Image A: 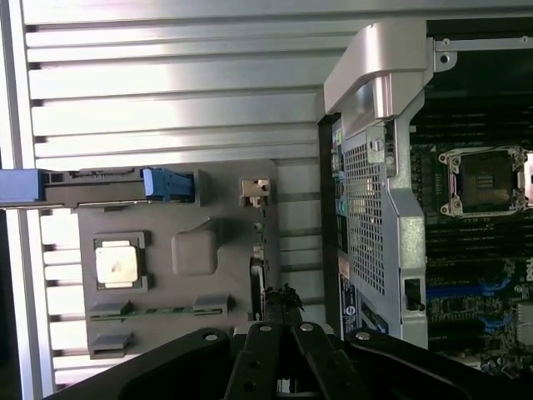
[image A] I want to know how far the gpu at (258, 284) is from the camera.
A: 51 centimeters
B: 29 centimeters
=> B: 29 centimeters
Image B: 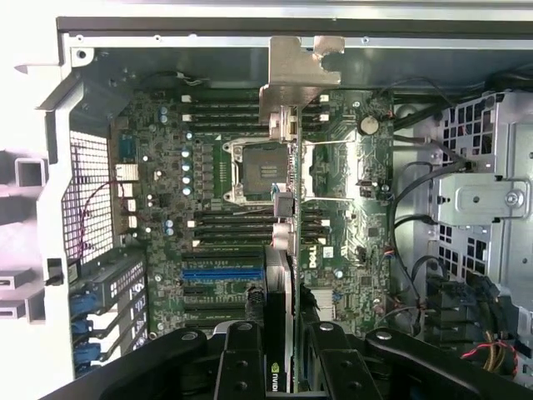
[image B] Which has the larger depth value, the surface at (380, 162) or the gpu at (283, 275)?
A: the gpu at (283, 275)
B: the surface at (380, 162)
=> B: the surface at (380, 162)
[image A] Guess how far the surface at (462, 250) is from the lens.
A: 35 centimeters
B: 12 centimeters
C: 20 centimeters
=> A: 35 centimeters
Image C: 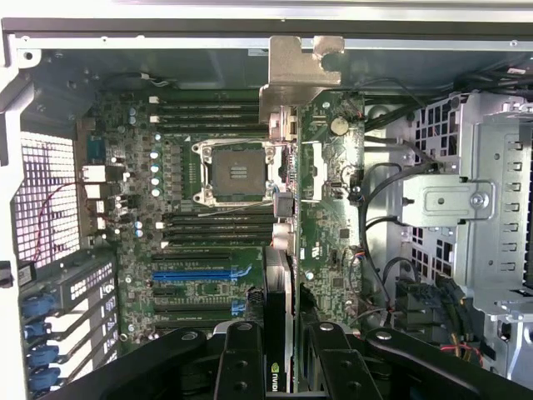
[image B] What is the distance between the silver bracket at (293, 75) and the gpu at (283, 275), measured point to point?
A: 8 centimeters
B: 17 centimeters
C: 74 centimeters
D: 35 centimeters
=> A: 8 centimeters
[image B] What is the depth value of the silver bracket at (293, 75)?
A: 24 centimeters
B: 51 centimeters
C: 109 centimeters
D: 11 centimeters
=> D: 11 centimeters
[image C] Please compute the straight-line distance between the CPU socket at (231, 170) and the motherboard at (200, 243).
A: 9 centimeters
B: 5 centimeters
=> A: 9 centimeters
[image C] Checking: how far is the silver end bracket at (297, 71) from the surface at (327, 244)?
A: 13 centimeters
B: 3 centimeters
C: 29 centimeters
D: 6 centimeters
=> C: 29 centimeters
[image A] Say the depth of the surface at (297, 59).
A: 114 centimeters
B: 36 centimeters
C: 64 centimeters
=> B: 36 centimeters
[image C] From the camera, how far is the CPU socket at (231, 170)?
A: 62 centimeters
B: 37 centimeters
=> B: 37 centimeters
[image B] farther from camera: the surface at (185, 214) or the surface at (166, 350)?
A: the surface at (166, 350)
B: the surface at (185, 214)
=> B: the surface at (185, 214)
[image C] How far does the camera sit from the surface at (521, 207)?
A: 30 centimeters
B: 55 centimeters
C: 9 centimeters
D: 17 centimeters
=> A: 30 centimeters
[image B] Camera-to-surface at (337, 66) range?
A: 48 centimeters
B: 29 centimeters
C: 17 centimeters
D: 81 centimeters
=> B: 29 centimeters
